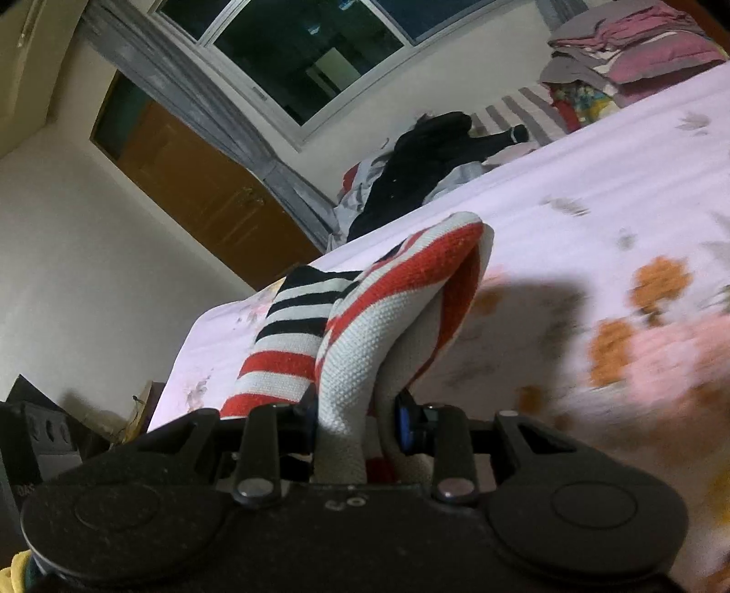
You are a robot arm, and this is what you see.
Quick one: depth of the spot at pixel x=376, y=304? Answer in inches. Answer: 4.4
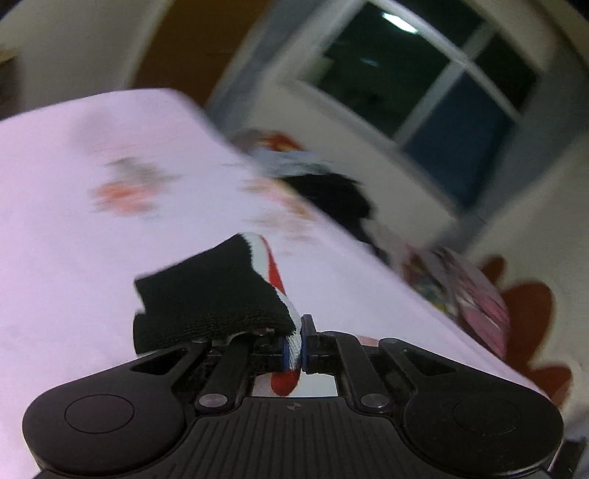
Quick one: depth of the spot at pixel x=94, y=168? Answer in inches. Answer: 9.8
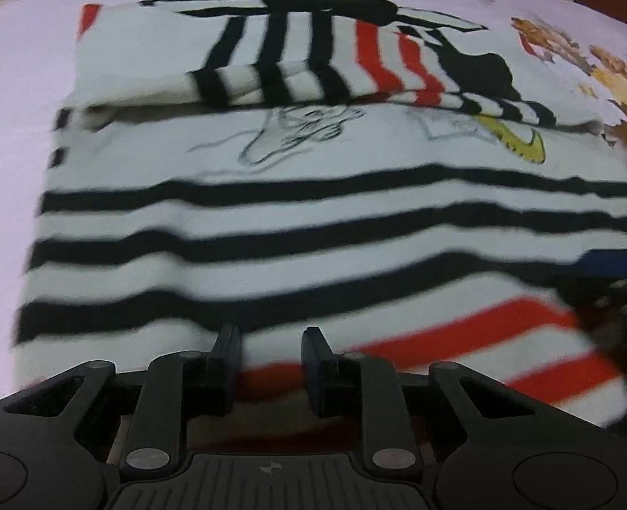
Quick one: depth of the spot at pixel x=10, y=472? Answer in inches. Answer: 1.9
